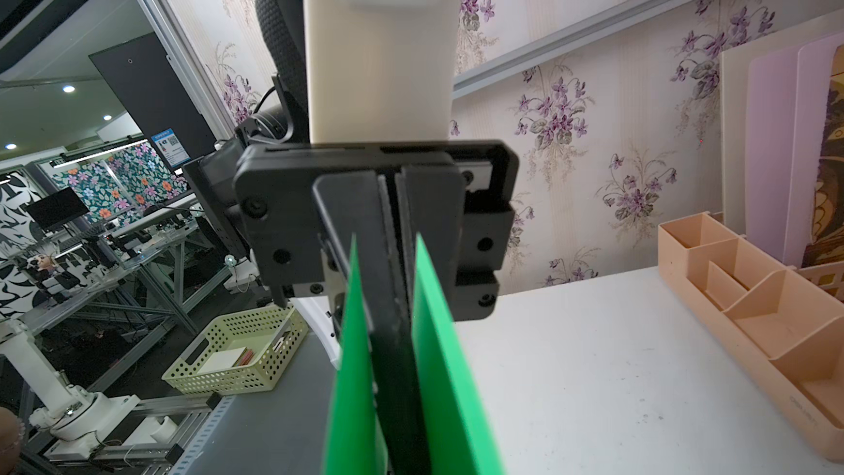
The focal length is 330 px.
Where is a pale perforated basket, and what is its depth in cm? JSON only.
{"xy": [277, 332], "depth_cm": 74.9}
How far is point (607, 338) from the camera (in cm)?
51.3
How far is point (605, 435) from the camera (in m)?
0.404
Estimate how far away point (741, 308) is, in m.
0.416
